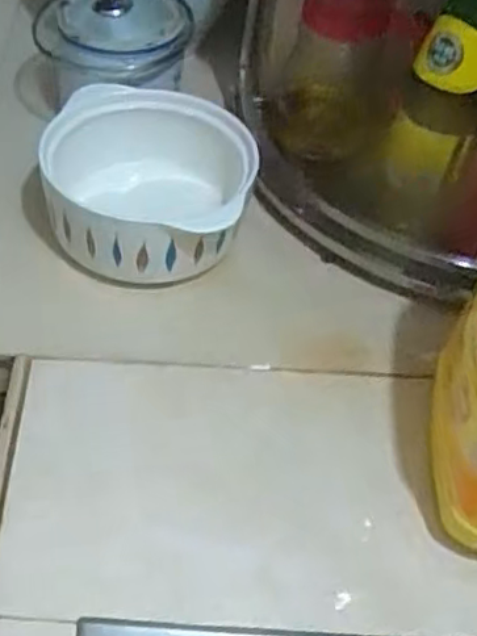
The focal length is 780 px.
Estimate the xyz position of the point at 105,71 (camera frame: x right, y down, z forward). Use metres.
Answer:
(-0.114, -0.212, 0.653)

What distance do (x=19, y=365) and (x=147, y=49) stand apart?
295 millimetres

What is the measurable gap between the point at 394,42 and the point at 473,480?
40.4 centimetres

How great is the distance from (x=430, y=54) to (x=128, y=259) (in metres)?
0.266

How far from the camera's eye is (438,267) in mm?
630

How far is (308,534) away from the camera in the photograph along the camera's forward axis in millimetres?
512

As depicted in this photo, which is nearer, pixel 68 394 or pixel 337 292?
pixel 68 394

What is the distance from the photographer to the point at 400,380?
1.947ft

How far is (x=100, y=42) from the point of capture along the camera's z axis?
66.4cm

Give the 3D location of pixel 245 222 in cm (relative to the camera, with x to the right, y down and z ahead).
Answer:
(0.4, -8.1, 66.0)

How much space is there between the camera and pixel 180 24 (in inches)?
26.00

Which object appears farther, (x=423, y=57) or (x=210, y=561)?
(x=423, y=57)

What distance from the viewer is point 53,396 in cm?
55.7

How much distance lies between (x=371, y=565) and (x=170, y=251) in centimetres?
25.1

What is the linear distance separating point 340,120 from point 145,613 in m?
0.486

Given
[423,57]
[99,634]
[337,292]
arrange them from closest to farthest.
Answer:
[99,634] < [423,57] < [337,292]

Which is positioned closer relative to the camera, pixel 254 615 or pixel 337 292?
pixel 254 615

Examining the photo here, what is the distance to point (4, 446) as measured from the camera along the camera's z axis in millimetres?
516

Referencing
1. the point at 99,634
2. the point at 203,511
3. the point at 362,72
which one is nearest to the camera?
the point at 99,634

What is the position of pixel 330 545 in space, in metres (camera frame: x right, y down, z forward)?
(0.056, 0.142, 0.508)

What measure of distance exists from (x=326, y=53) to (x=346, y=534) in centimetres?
42.8

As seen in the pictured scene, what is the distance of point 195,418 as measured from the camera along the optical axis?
0.562m

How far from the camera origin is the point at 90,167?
2.223 feet
